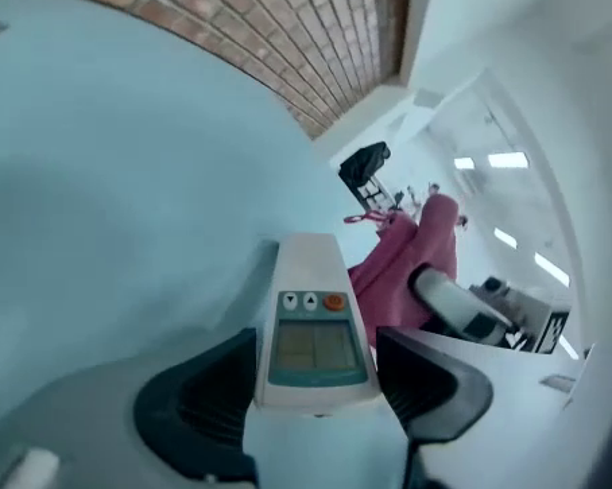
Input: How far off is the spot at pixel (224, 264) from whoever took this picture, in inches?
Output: 5.8in
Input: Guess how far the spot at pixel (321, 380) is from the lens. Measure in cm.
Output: 7.8cm
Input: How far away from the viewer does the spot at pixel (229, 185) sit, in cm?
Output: 19.8cm
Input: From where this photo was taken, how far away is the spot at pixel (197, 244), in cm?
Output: 13.7cm
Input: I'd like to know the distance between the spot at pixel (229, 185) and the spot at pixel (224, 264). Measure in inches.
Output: 3.6in
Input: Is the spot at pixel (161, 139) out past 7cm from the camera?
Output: Yes
